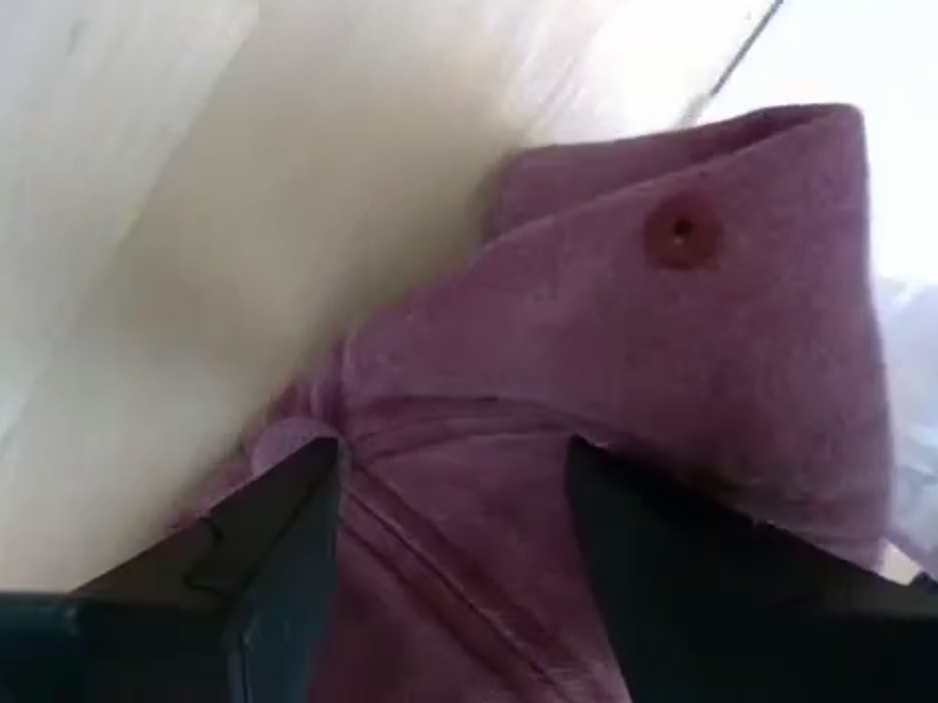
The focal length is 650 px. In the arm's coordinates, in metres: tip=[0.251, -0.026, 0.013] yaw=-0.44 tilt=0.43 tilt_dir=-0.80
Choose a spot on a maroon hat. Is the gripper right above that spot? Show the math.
Maroon hat: pixel (668, 366)
Going straight down, the gripper lands at: (434, 464)
Gap right in the image ≈ 0.020 m
Gap up in the image ≈ 0.027 m
Image right, in the arm's axes = (cos(yaw), sin(yaw)) = (cos(-0.44), sin(-0.44)) = (0.905, -0.426)
Image up, in the arm's axes = (-sin(yaw), cos(yaw)) = (0.426, 0.905)
Move = gap right * image right + gap up * image up = 0.020 * (0.905, -0.426) + 0.027 * (0.426, 0.905) = (0.030, 0.016) m
New position = tip + move = (0.251, -0.026) + (0.030, 0.016) = (0.281, -0.010) m
Length of the move = sqrt(0.030^2 + 0.016^2) = 0.034 m
Lined up (within 0.02 m)? 0.034 >= 0.02, so no
